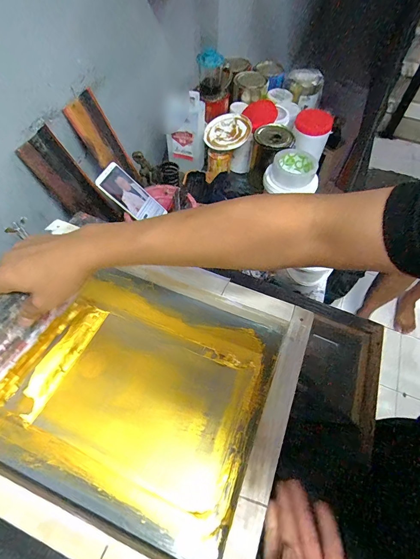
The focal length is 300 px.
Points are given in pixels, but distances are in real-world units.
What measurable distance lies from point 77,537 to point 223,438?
0.180m

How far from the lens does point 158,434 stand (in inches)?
15.06

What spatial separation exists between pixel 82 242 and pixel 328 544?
387 mm

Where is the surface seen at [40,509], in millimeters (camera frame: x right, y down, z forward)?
(-173, 237, 310)

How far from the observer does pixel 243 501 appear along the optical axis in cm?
32.0

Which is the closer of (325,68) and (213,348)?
(213,348)

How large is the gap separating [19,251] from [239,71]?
952 millimetres

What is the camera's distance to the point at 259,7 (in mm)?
888

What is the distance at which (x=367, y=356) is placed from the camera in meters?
0.467

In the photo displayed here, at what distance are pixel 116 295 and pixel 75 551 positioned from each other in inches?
12.15

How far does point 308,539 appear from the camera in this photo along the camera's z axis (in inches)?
11.74

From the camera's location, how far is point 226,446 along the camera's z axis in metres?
0.379

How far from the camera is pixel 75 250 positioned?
31.6cm

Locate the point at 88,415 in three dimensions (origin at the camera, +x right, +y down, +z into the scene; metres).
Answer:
(-0.157, 0.175, 0.389)

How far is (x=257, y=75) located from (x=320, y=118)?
0.288m

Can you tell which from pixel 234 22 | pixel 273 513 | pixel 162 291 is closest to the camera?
pixel 273 513

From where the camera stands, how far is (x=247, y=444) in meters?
0.379

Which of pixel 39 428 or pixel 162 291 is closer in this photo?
pixel 39 428

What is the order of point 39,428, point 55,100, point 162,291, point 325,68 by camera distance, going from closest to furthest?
point 39,428 < point 162,291 < point 55,100 < point 325,68

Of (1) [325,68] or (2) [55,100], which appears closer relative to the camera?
(2) [55,100]

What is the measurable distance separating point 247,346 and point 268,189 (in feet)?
1.416

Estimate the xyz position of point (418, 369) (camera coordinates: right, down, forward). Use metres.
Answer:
(0.958, 0.412, 1.388)

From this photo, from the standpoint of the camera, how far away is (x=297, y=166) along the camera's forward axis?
730mm
